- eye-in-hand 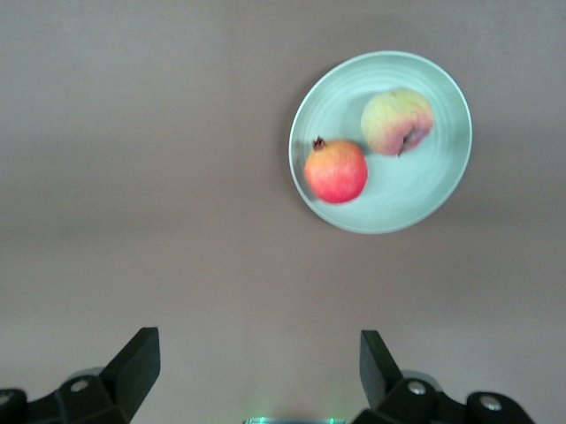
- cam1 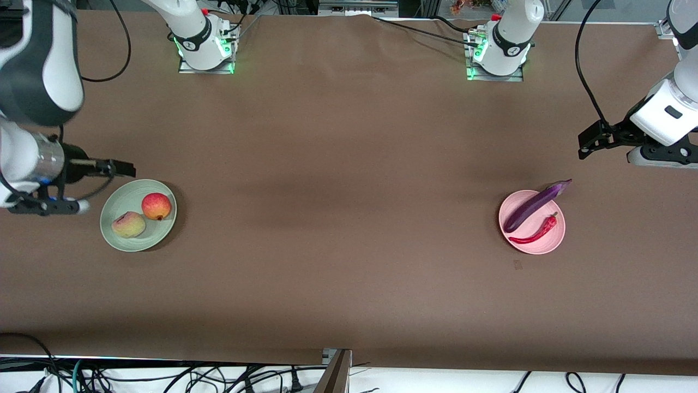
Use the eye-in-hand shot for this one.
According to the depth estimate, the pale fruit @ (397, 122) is 0.37 meters from the camera.
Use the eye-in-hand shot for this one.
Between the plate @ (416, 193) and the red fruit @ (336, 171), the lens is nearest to the red fruit.
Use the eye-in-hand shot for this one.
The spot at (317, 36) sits 0.40 meters from the camera.
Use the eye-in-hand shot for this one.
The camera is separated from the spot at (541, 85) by 0.41 meters.
